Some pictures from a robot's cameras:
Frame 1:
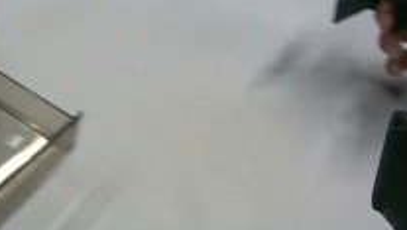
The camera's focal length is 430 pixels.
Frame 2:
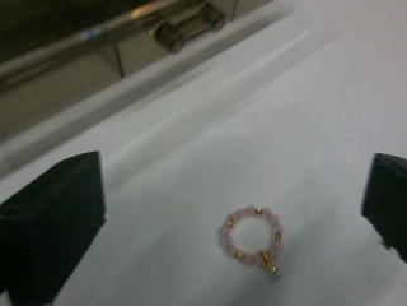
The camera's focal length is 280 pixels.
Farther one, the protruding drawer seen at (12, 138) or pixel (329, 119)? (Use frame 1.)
pixel (329, 119)
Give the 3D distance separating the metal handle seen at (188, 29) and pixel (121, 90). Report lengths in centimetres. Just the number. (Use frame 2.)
6.5
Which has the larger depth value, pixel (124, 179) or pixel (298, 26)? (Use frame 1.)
pixel (298, 26)
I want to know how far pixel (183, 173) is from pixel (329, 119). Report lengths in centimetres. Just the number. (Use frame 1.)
15.9
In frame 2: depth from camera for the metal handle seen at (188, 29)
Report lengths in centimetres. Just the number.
12.4
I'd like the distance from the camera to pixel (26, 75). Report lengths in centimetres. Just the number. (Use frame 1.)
32.0
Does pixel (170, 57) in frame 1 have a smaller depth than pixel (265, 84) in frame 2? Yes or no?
No
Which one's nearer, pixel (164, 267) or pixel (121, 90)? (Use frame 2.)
pixel (164, 267)
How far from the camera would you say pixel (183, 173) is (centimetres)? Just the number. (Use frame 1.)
29.7
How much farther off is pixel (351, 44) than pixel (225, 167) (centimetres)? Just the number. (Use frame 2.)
5.5
